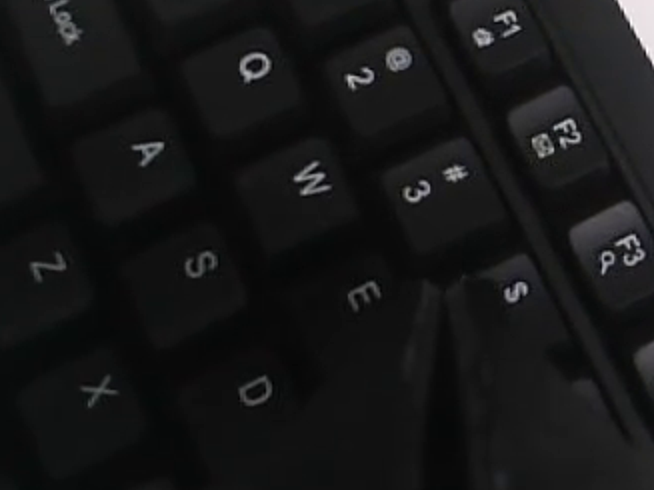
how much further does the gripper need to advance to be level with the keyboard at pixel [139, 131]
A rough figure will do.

3 centimeters.

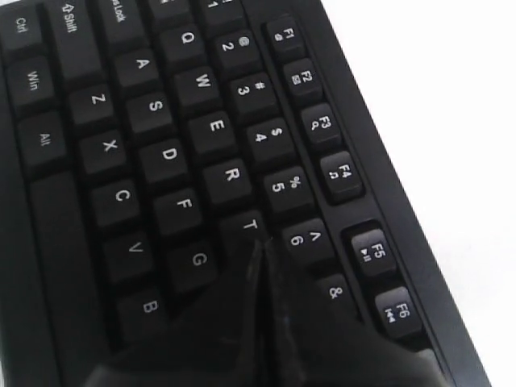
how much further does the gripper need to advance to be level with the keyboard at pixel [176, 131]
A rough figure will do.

4 centimeters.

